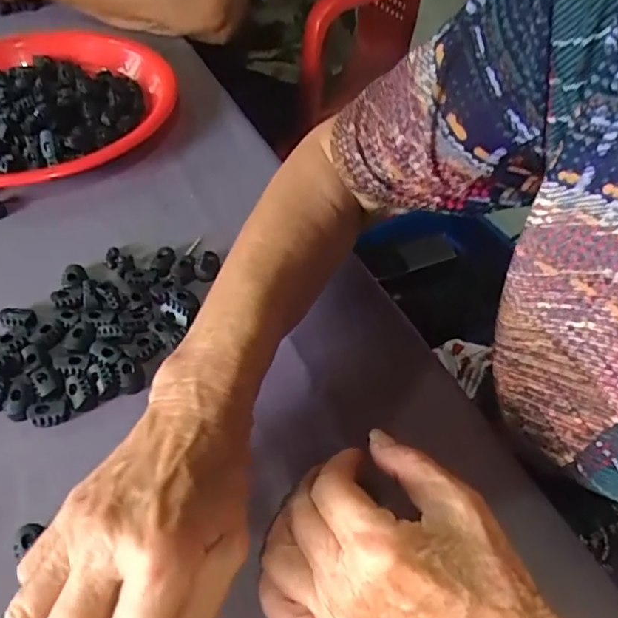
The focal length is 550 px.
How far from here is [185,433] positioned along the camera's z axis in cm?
22.1

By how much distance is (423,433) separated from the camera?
328 mm

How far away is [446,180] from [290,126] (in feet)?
1.877

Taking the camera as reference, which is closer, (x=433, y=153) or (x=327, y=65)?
(x=433, y=153)

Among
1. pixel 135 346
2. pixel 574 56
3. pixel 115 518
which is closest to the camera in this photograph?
pixel 115 518

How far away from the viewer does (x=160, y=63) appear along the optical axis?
55.1 cm

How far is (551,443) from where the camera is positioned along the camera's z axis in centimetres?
28.8

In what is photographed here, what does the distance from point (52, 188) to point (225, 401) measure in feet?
0.961

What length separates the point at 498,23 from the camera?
0.238 m

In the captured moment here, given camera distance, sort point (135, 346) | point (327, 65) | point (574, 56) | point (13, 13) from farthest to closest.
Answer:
point (327, 65) → point (13, 13) → point (135, 346) → point (574, 56)

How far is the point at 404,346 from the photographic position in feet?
1.164

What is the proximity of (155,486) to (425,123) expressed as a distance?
0.204 meters

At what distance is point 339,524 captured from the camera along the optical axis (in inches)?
8.71

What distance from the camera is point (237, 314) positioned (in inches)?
10.33

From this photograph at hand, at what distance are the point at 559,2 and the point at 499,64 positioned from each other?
0.030 meters

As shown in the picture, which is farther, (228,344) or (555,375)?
(555,375)

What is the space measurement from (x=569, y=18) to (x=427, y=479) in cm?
18.5

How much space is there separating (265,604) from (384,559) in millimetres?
66

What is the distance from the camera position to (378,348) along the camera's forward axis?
0.355 metres

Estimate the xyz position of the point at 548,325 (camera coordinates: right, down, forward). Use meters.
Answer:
(0.119, 0.009, 0.288)

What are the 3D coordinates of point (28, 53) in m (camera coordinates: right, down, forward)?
(-0.282, -0.255, 0.557)

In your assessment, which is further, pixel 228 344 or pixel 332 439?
pixel 332 439

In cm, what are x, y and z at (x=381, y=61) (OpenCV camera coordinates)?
(11.9, -41.2, 98.2)
